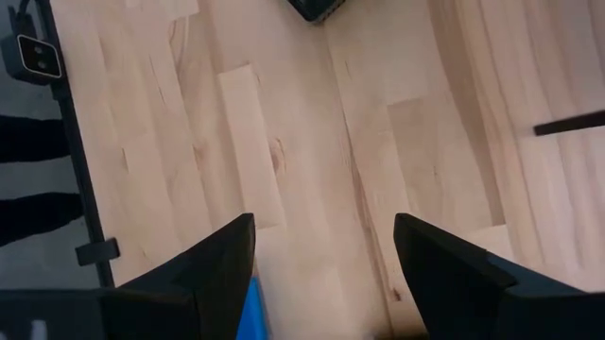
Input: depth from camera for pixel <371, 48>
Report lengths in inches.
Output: 13 inches
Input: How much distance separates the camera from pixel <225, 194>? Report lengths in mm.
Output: 368 millimeters
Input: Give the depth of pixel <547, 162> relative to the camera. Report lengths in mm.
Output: 315 millimeters
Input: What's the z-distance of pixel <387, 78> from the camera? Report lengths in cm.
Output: 34 centimeters
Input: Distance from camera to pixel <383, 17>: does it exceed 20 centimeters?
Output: yes
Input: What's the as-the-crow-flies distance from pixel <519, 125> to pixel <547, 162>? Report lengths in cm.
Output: 5 centimeters
